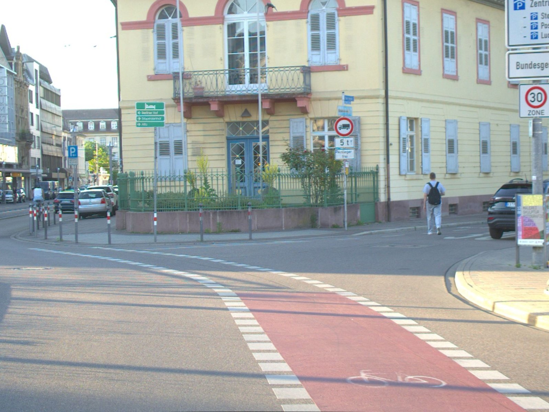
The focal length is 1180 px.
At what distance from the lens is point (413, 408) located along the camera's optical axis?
8.79m

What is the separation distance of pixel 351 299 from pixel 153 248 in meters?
14.5

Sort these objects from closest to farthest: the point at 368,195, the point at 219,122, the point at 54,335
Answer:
the point at 54,335 → the point at 368,195 → the point at 219,122

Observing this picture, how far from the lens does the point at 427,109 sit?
4252 centimetres

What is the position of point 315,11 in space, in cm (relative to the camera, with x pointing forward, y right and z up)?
(4058, 141, 666)

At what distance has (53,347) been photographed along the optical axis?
1167 centimetres

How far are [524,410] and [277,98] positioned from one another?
32634mm

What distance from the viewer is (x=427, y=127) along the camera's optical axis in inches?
1686

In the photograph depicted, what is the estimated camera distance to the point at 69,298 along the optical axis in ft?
55.3

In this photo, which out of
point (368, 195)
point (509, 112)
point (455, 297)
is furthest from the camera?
point (509, 112)

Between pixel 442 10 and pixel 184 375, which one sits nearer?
pixel 184 375

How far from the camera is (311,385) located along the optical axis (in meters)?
9.65

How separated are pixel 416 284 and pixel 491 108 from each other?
29.2 meters

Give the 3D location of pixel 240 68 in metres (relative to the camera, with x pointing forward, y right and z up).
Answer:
(41.65, -1.21, 4.83)

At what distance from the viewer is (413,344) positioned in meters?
12.4

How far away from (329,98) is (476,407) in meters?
32.0

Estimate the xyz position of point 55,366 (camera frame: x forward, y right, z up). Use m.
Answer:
(10.52, -1.97, -1.43)

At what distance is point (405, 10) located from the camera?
135ft

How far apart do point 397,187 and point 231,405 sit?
32044 mm

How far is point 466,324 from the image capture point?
47.0ft

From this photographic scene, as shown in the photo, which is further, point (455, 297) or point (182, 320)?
point (455, 297)

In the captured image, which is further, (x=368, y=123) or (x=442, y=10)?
(x=442, y=10)

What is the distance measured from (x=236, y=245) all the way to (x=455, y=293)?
14.0m
